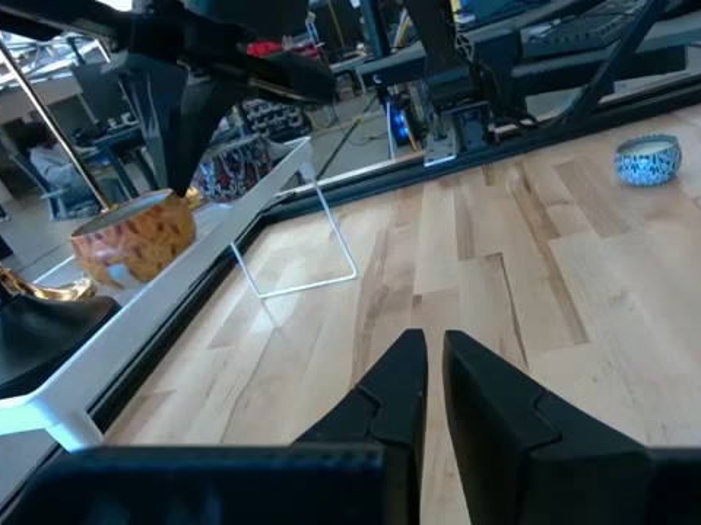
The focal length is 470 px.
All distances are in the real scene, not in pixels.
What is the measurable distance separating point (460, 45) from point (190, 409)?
22.15 inches

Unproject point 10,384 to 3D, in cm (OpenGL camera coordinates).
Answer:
(-13.1, -4.7, -19.3)

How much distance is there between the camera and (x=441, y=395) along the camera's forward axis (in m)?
0.308

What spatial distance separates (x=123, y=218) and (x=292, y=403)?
0.197 m

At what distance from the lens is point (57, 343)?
0.671 feet

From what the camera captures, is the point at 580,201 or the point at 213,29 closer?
the point at 213,29

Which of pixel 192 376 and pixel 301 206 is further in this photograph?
pixel 301 206

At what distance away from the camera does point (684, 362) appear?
10.36 inches

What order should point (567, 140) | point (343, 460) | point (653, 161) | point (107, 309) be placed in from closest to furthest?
point (343, 460), point (107, 309), point (653, 161), point (567, 140)

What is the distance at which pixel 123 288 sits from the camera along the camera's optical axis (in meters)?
0.257

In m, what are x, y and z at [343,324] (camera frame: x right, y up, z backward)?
(-0.005, -0.060, -0.461)

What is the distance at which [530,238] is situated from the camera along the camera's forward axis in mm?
474

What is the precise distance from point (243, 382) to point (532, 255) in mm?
296

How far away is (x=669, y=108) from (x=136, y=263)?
727 mm

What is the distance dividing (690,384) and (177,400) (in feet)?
1.348

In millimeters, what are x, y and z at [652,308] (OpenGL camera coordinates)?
(215, -33, -317)

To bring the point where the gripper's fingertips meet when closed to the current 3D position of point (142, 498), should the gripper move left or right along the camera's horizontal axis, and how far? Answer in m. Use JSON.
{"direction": "left", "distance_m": 0.035}

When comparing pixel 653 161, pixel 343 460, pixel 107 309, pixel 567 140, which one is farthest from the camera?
pixel 567 140

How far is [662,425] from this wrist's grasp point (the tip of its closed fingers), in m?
0.203

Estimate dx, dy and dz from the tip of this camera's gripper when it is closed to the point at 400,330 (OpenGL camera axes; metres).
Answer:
(0.026, -0.040, -0.307)

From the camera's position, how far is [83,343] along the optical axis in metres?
0.210

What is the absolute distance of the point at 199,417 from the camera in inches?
16.37

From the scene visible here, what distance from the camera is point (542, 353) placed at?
12.62 inches

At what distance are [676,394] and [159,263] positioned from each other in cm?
29.3

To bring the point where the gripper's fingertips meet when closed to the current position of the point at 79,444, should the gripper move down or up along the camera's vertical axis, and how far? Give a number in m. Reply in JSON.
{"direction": "down", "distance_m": 0.051}

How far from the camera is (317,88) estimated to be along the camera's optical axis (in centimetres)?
32.4

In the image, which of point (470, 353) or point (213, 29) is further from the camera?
point (213, 29)
